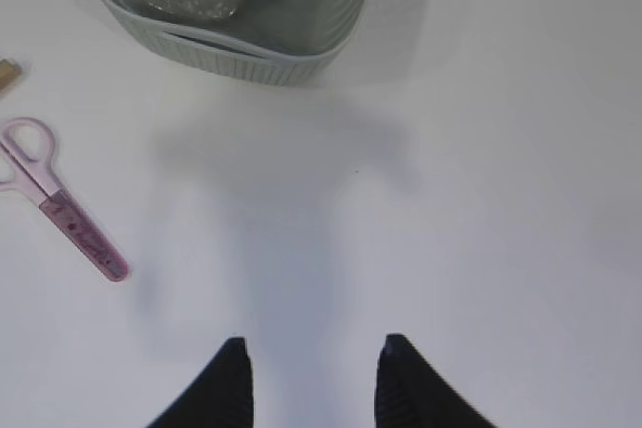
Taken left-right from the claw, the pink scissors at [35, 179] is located 17 cm left.
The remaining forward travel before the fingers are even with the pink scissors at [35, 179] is 24 cm.
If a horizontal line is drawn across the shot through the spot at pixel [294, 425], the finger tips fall above it.
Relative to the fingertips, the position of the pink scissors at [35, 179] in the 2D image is higher.
